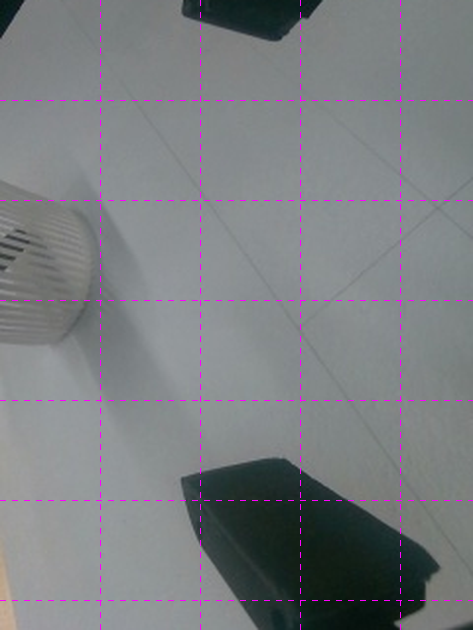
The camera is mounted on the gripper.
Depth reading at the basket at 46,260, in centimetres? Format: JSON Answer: {"estimate_cm": 29.5}
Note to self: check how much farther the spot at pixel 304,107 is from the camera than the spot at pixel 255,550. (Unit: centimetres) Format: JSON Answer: {"estimate_cm": 18.6}
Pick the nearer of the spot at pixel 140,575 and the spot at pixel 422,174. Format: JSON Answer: {"estimate": "spot at pixel 422,174"}
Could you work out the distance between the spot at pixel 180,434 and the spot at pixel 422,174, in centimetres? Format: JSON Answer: {"estimate_cm": 20.1}
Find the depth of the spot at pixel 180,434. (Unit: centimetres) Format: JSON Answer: {"estimate_cm": 26.9}
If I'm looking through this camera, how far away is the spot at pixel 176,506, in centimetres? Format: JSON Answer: {"estimate_cm": 26.3}
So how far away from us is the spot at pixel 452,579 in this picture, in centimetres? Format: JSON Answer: {"estimate_cm": 18.2}
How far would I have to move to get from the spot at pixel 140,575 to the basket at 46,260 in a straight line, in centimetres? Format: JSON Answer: {"estimate_cm": 21.0}
